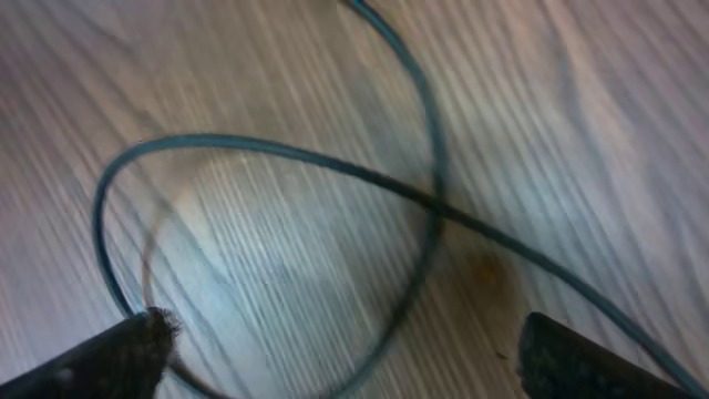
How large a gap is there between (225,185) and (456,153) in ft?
0.323

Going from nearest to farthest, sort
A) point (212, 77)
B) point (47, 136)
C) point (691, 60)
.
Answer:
point (691, 60), point (212, 77), point (47, 136)

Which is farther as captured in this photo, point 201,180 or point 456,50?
point 201,180

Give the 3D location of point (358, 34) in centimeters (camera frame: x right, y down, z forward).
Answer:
(0.3, -6.5, 14.3)

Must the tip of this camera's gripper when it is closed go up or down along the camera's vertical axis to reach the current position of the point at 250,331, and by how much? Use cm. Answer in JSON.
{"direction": "down", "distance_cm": 2.3}

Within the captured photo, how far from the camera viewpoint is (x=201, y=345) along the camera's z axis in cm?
16.1

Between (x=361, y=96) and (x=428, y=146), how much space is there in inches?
1.30

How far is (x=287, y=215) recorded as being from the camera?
0.151m

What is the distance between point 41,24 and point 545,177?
0.248 meters

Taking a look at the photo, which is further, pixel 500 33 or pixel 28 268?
pixel 28 268

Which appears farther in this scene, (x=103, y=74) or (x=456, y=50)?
(x=103, y=74)

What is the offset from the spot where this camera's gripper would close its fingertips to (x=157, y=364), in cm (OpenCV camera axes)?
(-4.5, 0.4, -1.1)

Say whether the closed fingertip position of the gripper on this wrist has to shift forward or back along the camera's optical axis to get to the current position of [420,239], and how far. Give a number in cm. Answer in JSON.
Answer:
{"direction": "forward", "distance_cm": 4.3}

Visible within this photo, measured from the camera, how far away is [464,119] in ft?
0.440

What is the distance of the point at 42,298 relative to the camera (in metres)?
0.184

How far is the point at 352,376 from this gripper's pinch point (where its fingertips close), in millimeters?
63

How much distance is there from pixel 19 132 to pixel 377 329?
0.684ft

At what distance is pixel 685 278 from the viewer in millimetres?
118

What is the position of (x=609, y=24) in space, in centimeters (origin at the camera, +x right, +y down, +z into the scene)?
(8.9, -6.0, 12.3)

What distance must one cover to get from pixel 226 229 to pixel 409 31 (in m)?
0.112

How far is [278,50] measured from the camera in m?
0.151

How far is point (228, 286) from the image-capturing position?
0.158 m

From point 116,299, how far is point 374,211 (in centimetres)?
13.4

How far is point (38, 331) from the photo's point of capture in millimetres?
184

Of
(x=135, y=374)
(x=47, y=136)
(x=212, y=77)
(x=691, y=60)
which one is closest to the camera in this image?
(x=135, y=374)

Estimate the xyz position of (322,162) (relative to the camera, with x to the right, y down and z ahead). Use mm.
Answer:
(-12, -14, 147)

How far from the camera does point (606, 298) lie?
0.123 meters
